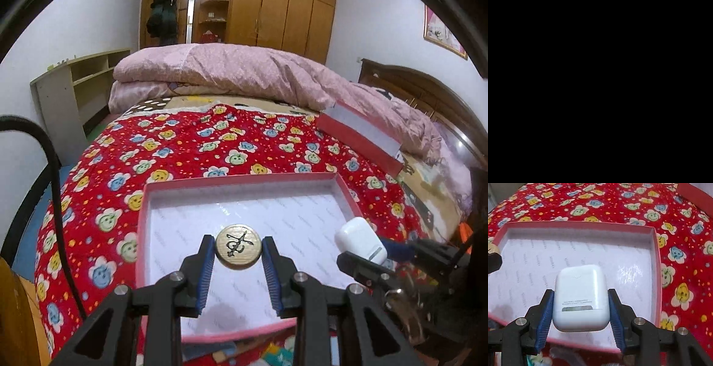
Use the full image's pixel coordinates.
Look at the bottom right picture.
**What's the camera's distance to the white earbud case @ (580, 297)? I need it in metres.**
0.106 metres

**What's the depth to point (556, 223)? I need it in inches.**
9.3 inches

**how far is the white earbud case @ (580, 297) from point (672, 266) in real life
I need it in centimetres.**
17.2 centimetres

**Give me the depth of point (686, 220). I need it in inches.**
11.5 inches

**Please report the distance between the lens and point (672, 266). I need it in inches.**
8.6 inches

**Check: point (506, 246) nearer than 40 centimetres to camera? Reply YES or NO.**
YES

